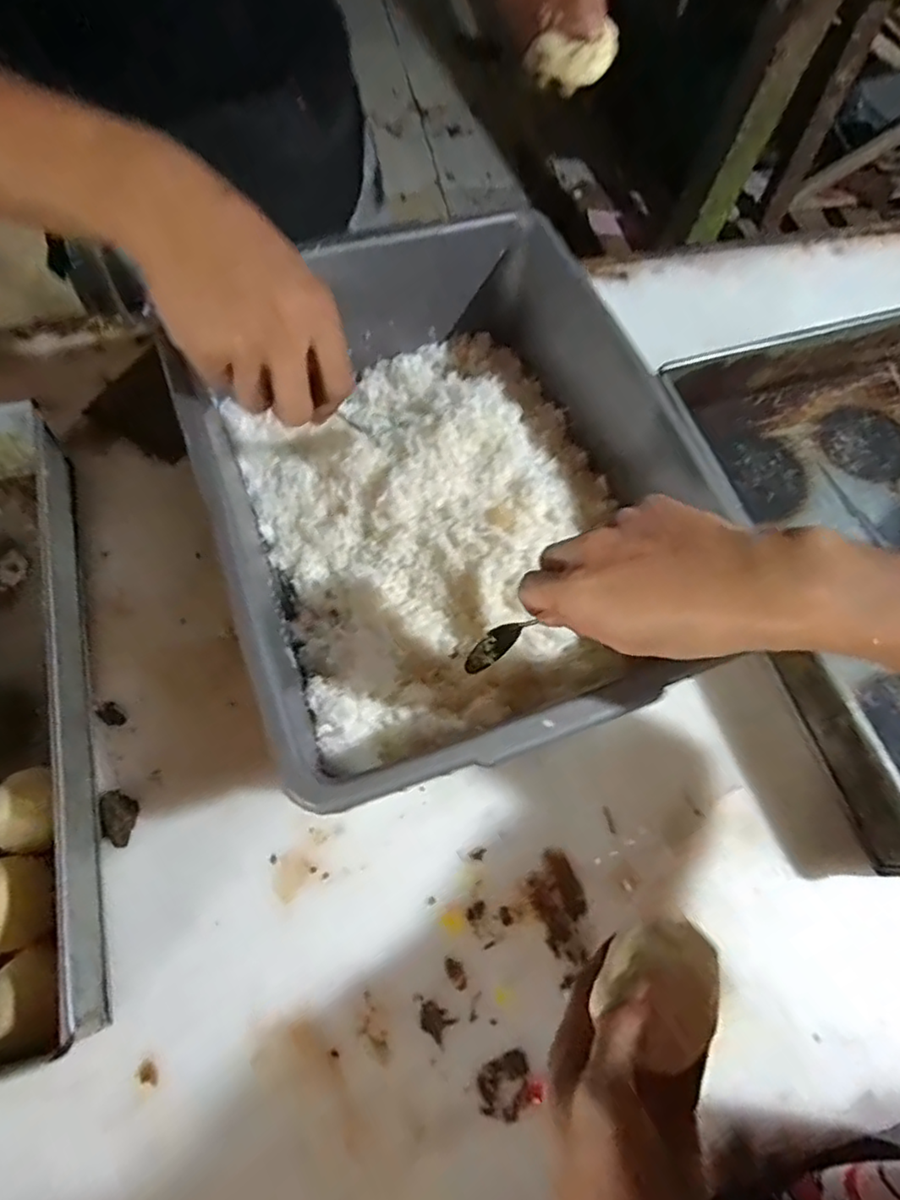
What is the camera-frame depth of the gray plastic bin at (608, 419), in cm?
47.1
